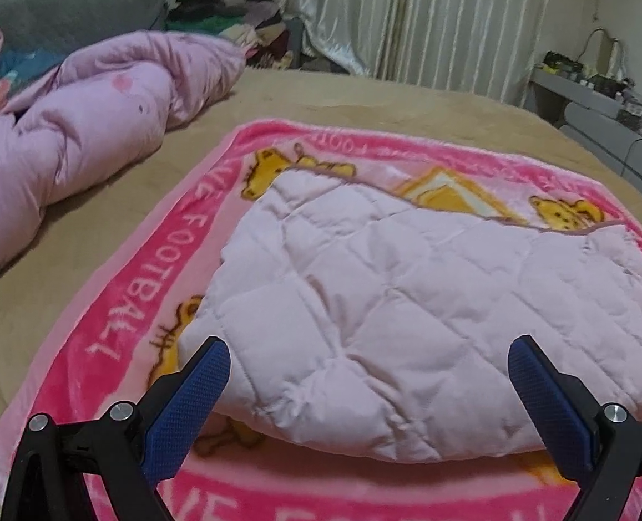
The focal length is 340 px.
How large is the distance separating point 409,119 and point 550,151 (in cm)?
51.1

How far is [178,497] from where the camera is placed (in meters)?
0.198

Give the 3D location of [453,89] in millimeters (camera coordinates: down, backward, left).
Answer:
(-1444, -2459, -1074)

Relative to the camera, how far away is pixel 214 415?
0.875 feet

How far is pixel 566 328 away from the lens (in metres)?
0.236

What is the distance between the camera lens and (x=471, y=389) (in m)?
0.211

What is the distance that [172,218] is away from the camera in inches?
20.02

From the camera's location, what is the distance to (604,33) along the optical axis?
5.326ft

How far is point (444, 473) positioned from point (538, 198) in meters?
0.635

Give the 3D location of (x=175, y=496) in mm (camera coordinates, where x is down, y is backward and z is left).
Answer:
(178, -198, 117)

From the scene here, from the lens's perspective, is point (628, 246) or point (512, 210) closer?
point (628, 246)

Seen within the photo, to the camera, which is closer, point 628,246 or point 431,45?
point 628,246

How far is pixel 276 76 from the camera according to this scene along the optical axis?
56.79 inches

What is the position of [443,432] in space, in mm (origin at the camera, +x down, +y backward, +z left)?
(120, -204, -81)

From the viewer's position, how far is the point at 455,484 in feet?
0.715

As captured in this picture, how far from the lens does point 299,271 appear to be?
290 mm

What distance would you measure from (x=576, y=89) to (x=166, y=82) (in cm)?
254.0

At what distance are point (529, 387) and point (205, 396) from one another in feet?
0.333

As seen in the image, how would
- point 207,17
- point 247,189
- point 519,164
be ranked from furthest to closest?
point 207,17, point 519,164, point 247,189

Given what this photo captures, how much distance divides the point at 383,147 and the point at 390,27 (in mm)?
2098

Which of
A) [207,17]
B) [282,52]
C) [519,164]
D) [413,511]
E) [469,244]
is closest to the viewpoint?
[413,511]

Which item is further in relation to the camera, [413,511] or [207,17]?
[207,17]

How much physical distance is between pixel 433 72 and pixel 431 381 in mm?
2826
